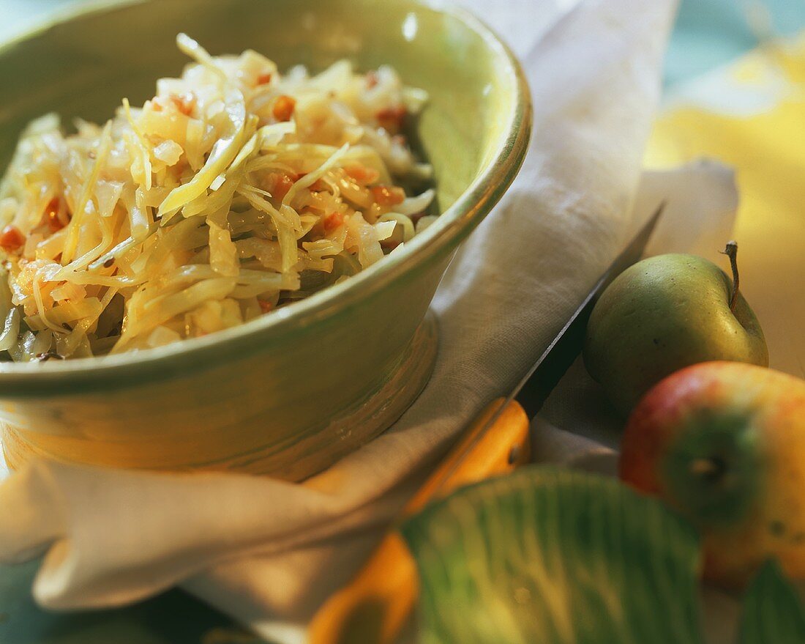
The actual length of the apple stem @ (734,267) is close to 0.025 m.
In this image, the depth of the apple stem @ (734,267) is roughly 0.419 m.
